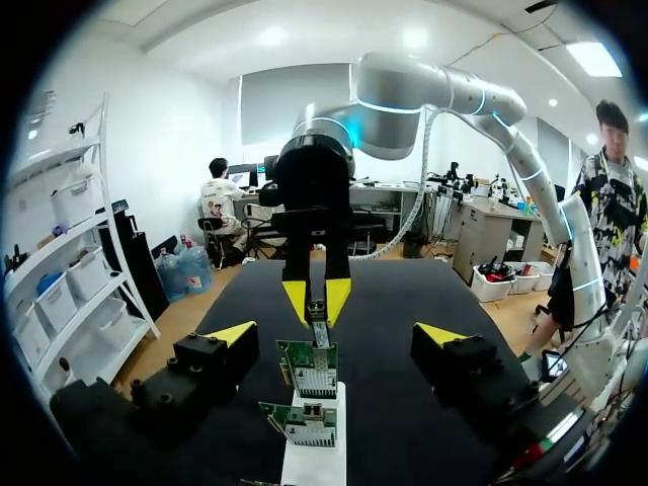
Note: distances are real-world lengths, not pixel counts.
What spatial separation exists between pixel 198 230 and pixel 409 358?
2.937 metres

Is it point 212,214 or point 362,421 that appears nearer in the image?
point 362,421

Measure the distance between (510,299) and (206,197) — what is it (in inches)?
126.68

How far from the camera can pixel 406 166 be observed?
2.695 meters

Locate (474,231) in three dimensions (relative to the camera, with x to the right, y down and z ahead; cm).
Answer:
(130.5, -15.1, 167.5)

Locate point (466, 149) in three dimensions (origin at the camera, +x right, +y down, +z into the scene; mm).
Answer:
(1959, -1459, 2477)

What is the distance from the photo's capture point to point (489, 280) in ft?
4.852

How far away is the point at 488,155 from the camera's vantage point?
2433mm

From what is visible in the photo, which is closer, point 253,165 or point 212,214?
point 212,214

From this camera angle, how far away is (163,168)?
166.7 cm

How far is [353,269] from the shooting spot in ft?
2.095

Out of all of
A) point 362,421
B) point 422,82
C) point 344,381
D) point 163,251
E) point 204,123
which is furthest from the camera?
point 204,123

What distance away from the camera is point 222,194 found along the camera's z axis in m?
1.925

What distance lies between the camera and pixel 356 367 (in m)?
0.327

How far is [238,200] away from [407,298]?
2.350 metres

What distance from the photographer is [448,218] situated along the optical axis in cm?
236.1

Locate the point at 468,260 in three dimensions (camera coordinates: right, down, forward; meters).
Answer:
(1.308, 0.128, 1.785)

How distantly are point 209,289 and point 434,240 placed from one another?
2800 mm

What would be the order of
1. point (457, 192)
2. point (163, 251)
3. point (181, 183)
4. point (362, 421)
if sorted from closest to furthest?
point (362, 421) < point (163, 251) < point (457, 192) < point (181, 183)

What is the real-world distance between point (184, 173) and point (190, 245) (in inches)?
43.89

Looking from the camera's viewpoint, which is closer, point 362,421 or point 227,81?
point 362,421

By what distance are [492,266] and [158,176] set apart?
11.434 feet

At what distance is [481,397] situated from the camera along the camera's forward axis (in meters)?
0.043
